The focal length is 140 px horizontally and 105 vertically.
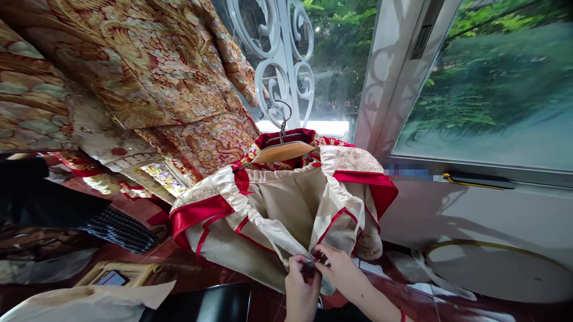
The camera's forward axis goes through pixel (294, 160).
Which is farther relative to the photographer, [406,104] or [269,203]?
[406,104]

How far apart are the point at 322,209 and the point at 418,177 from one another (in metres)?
0.572

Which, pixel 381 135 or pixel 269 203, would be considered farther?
pixel 381 135

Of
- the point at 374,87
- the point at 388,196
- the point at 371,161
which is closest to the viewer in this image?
the point at 371,161

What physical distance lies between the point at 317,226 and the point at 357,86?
57.2 cm

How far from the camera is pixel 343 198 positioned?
0.284 meters

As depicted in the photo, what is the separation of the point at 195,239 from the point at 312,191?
0.283 m

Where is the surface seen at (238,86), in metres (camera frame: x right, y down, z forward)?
(-0.204, -0.355, 0.521)

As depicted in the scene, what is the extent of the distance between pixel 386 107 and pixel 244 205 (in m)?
0.571

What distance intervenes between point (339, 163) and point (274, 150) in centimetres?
15.3

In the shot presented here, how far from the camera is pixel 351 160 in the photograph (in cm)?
33.4

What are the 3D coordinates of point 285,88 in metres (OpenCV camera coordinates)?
(-0.017, -0.180, 0.273)

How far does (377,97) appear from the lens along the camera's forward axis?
47.3 centimetres

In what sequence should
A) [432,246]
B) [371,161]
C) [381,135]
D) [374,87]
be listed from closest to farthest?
[371,161] < [374,87] < [381,135] < [432,246]

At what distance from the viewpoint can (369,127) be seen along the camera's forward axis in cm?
56.1

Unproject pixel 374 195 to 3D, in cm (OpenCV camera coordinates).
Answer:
(24.3, 14.6, 43.4)

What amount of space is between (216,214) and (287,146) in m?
0.198

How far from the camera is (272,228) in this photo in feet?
0.955

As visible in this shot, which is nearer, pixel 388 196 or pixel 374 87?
pixel 388 196

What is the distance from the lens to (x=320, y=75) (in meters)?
0.499

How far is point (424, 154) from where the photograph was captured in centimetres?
59.4

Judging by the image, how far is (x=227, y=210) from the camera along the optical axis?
0.255 meters

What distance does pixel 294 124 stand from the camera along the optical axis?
33.9 cm
